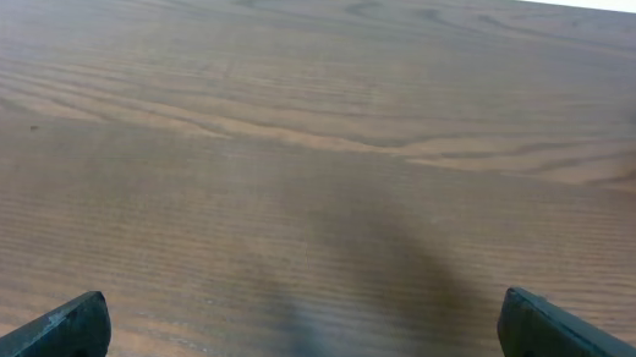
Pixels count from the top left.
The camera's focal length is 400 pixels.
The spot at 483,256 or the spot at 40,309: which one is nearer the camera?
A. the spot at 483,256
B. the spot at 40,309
B
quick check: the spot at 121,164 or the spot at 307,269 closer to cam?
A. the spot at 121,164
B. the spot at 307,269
B
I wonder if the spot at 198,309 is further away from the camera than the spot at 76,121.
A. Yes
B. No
B
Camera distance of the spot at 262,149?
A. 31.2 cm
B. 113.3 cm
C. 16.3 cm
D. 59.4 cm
A
